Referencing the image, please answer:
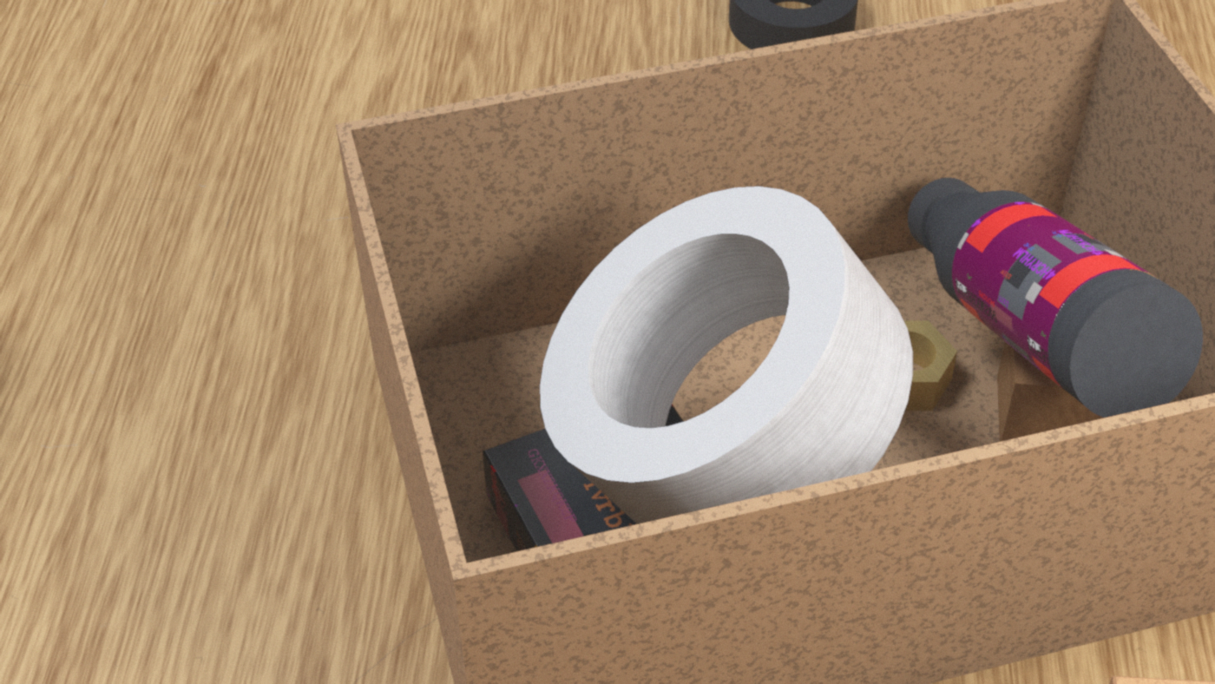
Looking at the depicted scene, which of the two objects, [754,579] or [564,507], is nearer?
[754,579]

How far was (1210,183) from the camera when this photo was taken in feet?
2.001

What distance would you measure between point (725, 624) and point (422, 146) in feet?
0.676

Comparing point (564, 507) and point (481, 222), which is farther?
point (481, 222)

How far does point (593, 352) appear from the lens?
1.896 feet

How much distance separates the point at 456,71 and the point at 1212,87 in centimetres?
35.2

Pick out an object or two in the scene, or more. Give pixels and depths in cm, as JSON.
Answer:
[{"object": "bottle", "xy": [1060, 296], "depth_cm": 55.7}]

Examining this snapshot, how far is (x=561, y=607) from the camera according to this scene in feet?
1.608

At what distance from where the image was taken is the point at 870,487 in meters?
0.489

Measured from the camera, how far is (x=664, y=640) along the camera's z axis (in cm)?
51.7

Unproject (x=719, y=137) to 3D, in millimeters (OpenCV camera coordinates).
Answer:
(42, -77, 646)

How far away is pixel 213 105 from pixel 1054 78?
1.241ft

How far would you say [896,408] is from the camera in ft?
1.789

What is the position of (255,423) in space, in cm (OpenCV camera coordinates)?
(-13.6, 3.1, 66.4)

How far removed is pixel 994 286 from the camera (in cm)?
59.3

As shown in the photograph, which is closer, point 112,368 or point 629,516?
point 629,516

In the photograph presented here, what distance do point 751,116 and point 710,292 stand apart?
82 mm

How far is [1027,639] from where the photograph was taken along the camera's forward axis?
0.578 metres
